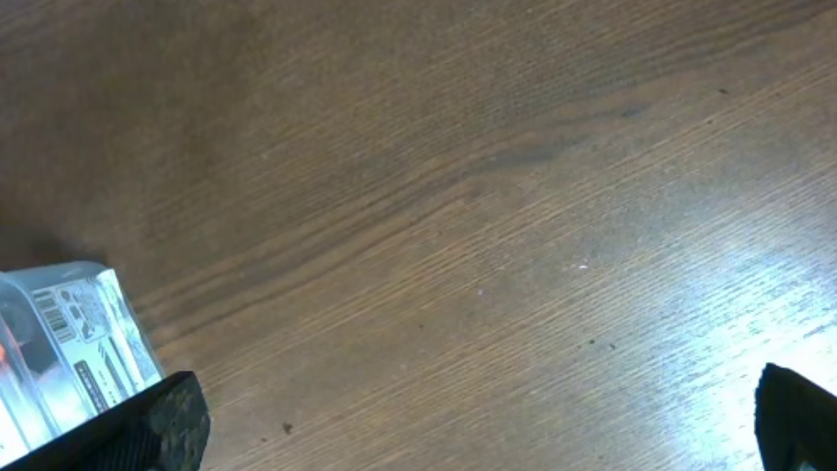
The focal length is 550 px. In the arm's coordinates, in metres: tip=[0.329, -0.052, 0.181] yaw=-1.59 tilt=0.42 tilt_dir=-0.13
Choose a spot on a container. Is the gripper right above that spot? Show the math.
Container: at (48, 322)
Where the gripper would land: (442, 265)
Error right in the picture ≈ -0.155 m
Error up in the picture ≈ -0.014 m
Picture right, in the arm's axes = (cos(yaw), sin(yaw)) = (cos(-1.59), sin(-1.59)) = (-0.019, -1.000)
Picture up, in the arm's axes = (-sin(yaw), cos(yaw)) = (1.000, -0.019)
Move = error right · picture right + error up · picture up = -0.155 · (-0.019, -1.000) + (-0.014) · (1.000, -0.019) = (-0.011, 0.155) m
New position = tip + move = (0.329, -0.052) + (-0.011, 0.155) = (0.318, 0.103) m
Distance to move = √((-0.011)² + 0.155²) = 0.155 m
Lined up (within 0.02 m)? 0.155 ≥ 0.02, so no
